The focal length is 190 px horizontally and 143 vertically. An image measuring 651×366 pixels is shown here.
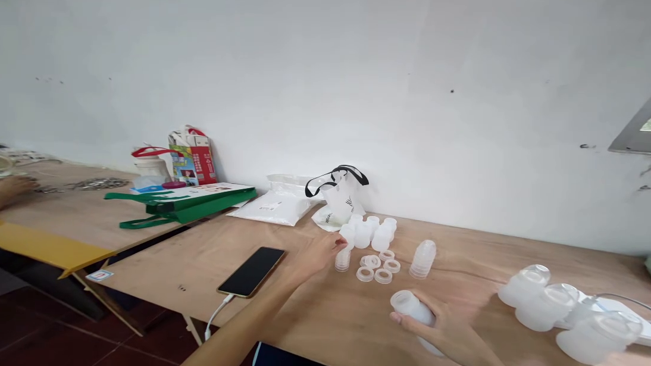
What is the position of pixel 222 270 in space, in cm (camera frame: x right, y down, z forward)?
(-25.3, 28.9, 47.8)

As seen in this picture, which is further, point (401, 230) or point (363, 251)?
point (401, 230)

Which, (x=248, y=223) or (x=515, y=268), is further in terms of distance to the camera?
(x=248, y=223)

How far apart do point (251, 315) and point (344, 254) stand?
0.24 meters

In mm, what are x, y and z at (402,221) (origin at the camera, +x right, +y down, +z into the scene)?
(334, 219, 767)

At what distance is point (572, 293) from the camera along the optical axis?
10.46 inches

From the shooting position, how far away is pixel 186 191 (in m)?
0.78

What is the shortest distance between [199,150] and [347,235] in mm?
816

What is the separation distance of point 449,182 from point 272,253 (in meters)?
0.66

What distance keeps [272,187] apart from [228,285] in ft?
1.94

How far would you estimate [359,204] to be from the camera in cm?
77.5

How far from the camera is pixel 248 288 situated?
1.344ft

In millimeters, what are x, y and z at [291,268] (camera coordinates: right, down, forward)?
(-57, 198, 323)

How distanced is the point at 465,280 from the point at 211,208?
2.889ft

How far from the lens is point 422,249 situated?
409 mm

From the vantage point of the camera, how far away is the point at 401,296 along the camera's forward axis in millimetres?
275

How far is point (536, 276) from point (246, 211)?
0.84 m

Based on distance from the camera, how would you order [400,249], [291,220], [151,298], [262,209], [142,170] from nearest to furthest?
1. [151,298]
2. [400,249]
3. [291,220]
4. [262,209]
5. [142,170]

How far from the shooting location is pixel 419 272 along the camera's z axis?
16.83 inches

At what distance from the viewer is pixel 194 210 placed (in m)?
0.71

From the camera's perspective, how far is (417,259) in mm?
424

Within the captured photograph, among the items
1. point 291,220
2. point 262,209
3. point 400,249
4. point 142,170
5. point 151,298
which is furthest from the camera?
point 142,170

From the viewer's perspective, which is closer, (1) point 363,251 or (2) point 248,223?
(1) point 363,251
